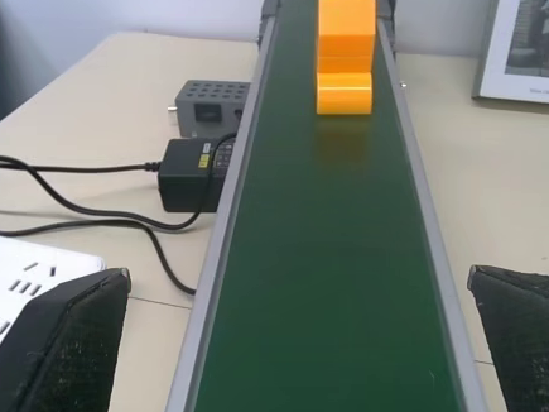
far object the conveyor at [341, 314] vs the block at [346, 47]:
block
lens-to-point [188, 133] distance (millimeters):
434
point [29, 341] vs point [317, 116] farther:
point [317, 116]
